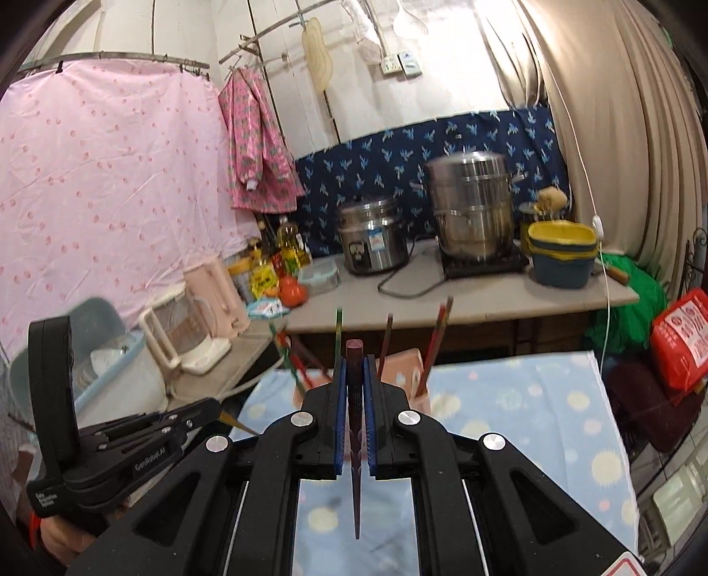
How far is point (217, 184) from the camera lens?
1034 mm

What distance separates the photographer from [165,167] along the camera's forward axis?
2.486ft

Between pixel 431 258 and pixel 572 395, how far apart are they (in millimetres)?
771

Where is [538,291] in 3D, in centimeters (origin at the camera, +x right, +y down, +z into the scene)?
(50.4, -1.7, 63.6)

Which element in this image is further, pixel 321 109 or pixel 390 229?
pixel 321 109

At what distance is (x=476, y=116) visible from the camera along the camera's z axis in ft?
2.774

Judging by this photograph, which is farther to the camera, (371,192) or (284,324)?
(371,192)

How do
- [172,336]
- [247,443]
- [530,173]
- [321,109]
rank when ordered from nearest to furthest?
[247,443] < [172,336] < [530,173] < [321,109]

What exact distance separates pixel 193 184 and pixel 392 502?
3.949 ft

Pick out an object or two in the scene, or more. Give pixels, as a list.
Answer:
- dark red chopstick [355,443]

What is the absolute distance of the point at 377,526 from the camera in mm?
278

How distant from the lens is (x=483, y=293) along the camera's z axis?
28.02 inches

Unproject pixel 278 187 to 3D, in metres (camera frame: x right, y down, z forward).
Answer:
(-0.355, -0.503, 1.143)

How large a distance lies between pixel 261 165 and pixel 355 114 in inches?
19.61

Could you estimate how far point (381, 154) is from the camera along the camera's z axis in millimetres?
1040

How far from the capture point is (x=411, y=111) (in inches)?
39.70

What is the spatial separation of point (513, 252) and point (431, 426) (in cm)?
88.7

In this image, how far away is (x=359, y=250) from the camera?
959mm
